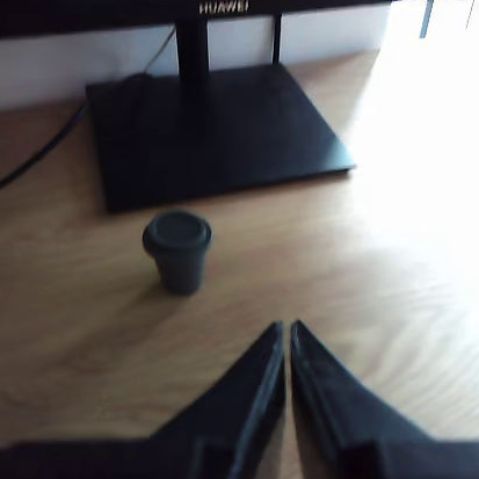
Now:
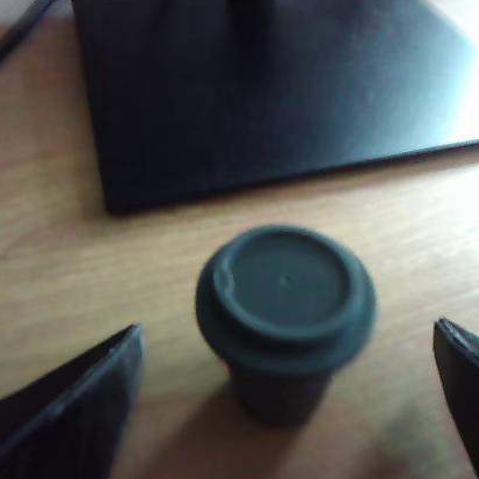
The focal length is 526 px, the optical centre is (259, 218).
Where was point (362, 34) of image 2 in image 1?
[259, 112]
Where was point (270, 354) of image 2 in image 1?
[168, 251]
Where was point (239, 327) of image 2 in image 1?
[157, 242]
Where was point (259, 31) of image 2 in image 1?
[198, 111]
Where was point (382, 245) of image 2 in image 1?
[245, 226]
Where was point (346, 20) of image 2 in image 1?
[251, 103]
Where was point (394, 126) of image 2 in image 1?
[264, 167]
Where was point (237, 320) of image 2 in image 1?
[156, 239]
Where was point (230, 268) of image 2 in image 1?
[156, 223]
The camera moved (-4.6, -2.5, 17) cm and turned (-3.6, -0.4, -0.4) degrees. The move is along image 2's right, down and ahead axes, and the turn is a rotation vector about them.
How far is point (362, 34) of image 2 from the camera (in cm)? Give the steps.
Same point in image 1: (259, 112)
Lens distortion: small
Corrected for the turn = (259, 112) rotated by (3.6, 0.4, 0.4) degrees = (264, 77)
Disparity in x = 264 - 362 = -98 px
Pixels from centre = 264 - 259 = 5 px
Depth = (focal length * move right - pixels from centre * move ahead) / disparity = (526 * (-4.6) - 5 * 17) / (-98) = (-2419.6 - 85) / (-98) = -2504.6 / (-98) = 25.6 cm
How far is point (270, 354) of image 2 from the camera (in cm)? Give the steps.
Same point in image 1: (168, 251)
Lens distortion: small
Corrected for the turn = (168, 251) rotated by (3.6, 0.4, 0.4) degrees = (172, 217)
Disparity in y = 217 - 354 = -137 px
Pixels from centre = 217 - 218 = -1 px
Depth = (focal length * move down - pixels from centre * move ahead) / disparity = (526 * (-2.5) - (-1) * 17) / (-137) = (-1315 - (-17)) / (-137) = -1298 / (-137) = 9.5 cm
